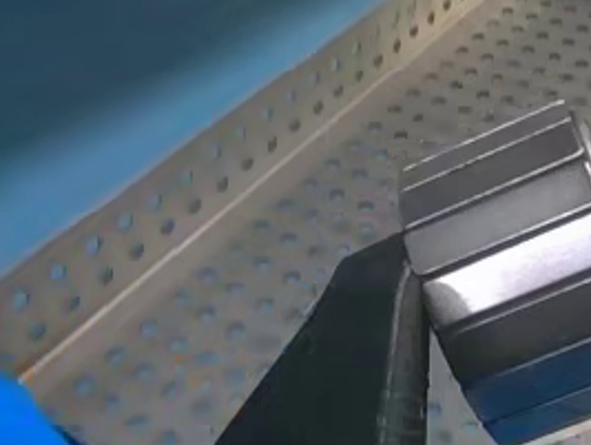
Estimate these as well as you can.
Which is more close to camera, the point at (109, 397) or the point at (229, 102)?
The point at (109, 397)
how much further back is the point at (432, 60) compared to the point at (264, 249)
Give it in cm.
About 8.0 cm
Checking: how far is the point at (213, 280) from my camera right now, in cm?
About 33.4 cm
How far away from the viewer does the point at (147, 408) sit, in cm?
About 29.5 cm
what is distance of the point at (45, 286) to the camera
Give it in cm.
About 31.8 cm
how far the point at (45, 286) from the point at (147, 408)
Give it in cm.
About 5.8 cm
